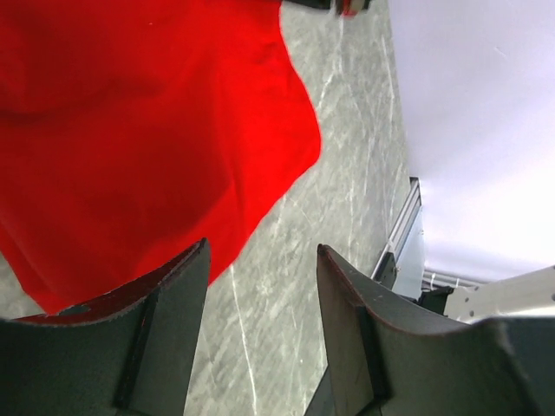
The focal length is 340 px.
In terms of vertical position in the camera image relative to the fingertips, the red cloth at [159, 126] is further up.
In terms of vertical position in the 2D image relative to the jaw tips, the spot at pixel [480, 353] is further down.
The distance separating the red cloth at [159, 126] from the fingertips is 3.4 inches.
